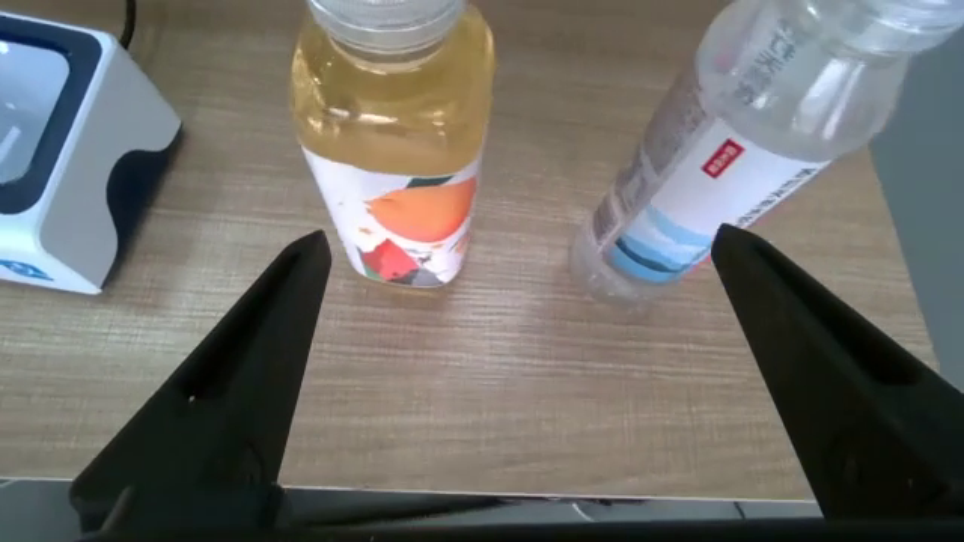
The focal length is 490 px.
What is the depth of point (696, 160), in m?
0.158
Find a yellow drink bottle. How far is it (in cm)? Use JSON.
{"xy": [395, 143], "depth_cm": 14.1}
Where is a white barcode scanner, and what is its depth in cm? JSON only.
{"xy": [61, 151], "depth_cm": 21.3}
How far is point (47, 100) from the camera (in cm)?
22.3
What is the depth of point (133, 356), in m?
0.240
